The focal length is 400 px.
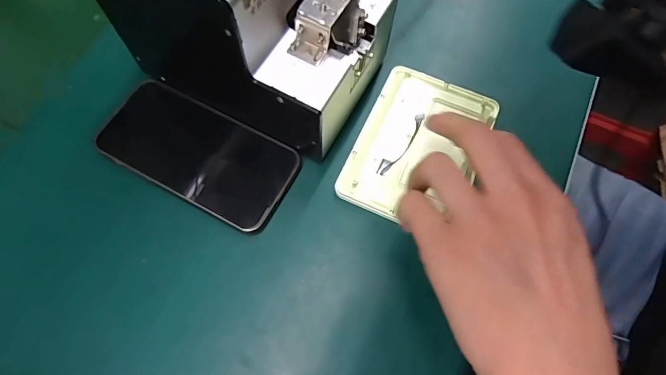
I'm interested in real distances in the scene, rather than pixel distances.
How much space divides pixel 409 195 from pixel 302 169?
0.125 meters

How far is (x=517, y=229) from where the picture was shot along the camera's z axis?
0.194 meters

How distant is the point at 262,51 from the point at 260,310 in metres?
0.189

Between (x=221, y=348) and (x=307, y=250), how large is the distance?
0.092 m

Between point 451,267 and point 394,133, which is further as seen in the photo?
point 394,133

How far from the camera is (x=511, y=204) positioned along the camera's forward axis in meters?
0.202

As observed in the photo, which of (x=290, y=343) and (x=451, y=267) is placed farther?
(x=290, y=343)

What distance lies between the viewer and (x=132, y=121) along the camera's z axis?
33.4 centimetres

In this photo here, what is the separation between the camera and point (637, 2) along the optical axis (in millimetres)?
198

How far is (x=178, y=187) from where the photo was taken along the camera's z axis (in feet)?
1.043

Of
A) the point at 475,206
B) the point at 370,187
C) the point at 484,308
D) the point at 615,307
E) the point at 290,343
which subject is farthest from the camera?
the point at 615,307

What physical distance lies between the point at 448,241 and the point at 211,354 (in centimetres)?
18.7

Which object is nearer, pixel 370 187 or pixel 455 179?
pixel 455 179

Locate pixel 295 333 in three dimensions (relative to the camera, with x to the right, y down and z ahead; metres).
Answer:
(-0.027, 0.104, 0.285)

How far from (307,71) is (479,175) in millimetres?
142

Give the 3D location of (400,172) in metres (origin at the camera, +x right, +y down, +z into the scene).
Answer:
(0.054, -0.012, 0.319)

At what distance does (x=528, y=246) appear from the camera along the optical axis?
191 mm

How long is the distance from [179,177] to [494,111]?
271mm

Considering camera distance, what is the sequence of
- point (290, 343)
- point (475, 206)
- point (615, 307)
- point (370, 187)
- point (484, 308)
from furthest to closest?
point (615, 307) → point (370, 187) → point (290, 343) → point (475, 206) → point (484, 308)

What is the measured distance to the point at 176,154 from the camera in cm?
32.8

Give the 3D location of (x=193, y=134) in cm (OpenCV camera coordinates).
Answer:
(-11.7, -4.5, 33.4)

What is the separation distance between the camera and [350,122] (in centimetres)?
34.8

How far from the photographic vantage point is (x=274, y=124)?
33.3 centimetres
